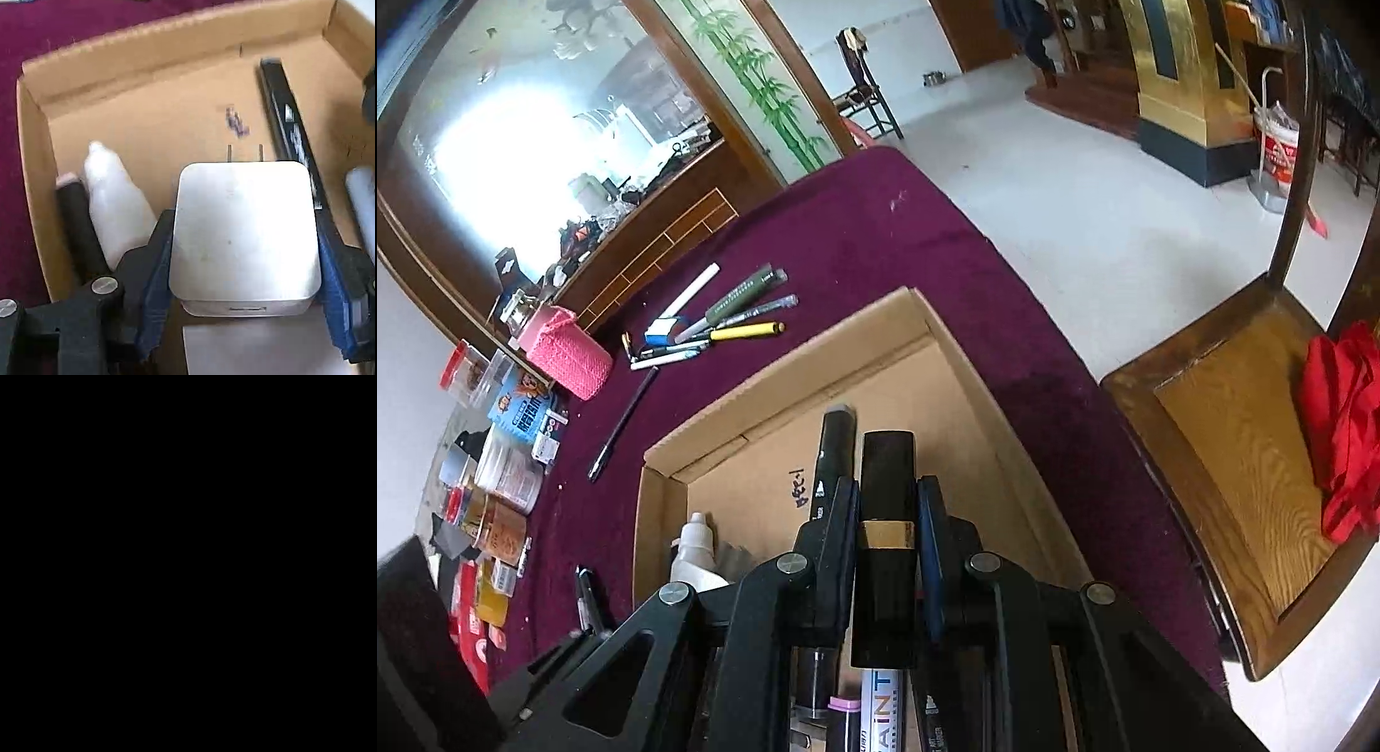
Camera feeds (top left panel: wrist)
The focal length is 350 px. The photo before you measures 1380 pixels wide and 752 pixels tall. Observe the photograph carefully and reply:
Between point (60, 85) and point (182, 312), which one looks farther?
point (60, 85)

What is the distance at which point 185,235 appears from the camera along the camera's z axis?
10.7 cm

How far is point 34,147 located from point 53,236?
0.04 metres

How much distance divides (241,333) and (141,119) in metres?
0.12

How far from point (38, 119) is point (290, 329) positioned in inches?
6.01

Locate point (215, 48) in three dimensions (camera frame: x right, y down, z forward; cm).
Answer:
(1.5, -8.1, 19.4)

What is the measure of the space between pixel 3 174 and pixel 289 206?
5.94 inches

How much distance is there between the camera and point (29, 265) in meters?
0.15

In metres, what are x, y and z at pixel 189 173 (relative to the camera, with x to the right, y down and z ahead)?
(0.001, -0.005, 0.119)

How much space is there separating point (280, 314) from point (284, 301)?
0.069 feet

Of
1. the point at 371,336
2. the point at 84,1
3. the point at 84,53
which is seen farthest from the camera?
the point at 84,1

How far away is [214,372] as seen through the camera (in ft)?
0.35

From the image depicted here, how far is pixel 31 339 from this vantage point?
0.07 m

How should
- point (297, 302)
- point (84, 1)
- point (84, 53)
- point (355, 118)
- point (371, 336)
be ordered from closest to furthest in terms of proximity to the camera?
point (371, 336), point (297, 302), point (84, 53), point (355, 118), point (84, 1)

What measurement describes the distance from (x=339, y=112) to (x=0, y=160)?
19.8 cm

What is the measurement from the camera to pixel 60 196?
0.15 m

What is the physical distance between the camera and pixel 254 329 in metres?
0.11

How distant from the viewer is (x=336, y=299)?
0.264 ft

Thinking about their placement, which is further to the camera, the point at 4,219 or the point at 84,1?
the point at 84,1

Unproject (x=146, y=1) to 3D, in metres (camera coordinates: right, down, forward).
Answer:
(-0.036, -0.142, 0.245)

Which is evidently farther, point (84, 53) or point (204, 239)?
point (84, 53)

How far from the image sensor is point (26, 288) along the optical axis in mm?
150

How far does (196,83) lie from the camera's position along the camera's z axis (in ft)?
0.65
